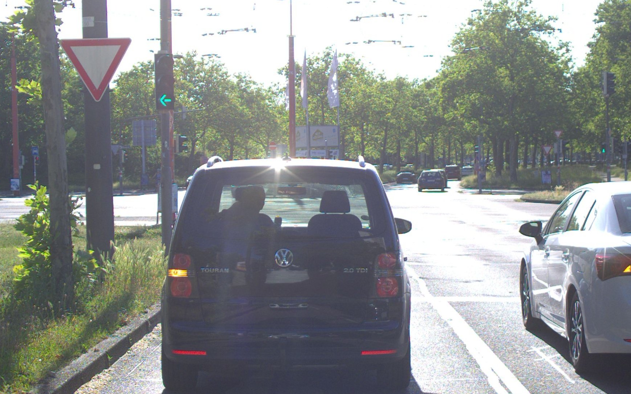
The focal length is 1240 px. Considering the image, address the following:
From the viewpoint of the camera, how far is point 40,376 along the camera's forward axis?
27.2ft

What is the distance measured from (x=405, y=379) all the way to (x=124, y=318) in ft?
12.4

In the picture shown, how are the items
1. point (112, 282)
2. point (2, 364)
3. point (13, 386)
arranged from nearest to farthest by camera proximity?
1. point (13, 386)
2. point (2, 364)
3. point (112, 282)

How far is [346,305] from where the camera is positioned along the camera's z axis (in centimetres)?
805

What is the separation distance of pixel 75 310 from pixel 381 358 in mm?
4716

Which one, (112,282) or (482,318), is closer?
(482,318)

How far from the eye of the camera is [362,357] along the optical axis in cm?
797

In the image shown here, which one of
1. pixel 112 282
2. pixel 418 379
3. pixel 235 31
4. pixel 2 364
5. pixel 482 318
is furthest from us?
pixel 235 31

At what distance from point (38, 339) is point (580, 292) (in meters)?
4.11

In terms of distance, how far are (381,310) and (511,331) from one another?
4250 millimetres

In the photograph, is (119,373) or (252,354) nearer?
(252,354)

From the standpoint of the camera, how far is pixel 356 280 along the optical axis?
804cm

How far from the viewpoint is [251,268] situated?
8.03m

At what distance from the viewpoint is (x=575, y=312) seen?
32.0 feet

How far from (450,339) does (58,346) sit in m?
3.72

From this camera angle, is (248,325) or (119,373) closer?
(248,325)

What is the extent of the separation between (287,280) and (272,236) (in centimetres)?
175

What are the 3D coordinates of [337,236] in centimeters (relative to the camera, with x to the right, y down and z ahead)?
(14, 25, 805)

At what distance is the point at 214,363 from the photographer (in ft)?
26.2

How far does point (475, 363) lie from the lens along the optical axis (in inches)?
393

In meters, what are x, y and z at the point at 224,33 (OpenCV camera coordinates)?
(-2.44, -4.37, 33.36)

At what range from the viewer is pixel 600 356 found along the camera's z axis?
8958 mm

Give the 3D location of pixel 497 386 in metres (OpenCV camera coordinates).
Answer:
(1.30, 1.34, 8.83)
